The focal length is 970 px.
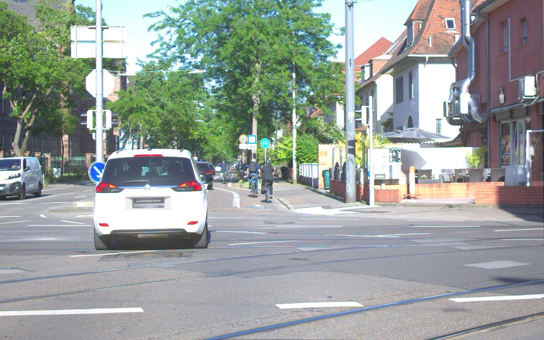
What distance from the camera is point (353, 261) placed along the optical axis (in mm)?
14089

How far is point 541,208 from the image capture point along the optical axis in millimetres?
27692

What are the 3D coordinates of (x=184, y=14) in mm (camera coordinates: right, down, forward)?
(-5719, -10054, 64535)

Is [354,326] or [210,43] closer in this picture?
[354,326]

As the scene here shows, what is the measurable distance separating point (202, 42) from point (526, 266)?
174 feet

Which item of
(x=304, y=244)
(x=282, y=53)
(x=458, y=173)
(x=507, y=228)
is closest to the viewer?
(x=304, y=244)

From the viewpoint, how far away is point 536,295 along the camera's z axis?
36.1ft

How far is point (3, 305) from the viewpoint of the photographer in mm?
10044

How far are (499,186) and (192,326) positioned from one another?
84.8 feet

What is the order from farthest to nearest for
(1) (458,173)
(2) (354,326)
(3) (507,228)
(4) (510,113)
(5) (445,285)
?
(1) (458,173), (4) (510,113), (3) (507,228), (5) (445,285), (2) (354,326)

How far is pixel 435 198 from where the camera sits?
109 ft

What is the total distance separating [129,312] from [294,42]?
55.2 meters

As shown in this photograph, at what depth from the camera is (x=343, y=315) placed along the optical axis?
950 centimetres

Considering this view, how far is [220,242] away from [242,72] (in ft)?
201

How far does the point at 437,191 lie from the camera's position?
33179 millimetres

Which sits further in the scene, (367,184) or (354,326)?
(367,184)

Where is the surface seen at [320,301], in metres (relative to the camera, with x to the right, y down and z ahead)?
(0.54, 1.43, 10.38)

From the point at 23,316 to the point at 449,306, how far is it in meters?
4.36

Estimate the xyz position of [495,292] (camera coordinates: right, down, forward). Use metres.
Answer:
(2.61, 1.45, 11.24)

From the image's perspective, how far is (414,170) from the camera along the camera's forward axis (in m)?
39.7

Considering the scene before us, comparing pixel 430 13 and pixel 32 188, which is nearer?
pixel 32 188

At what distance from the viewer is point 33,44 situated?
64628 millimetres

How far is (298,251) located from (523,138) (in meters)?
23.2
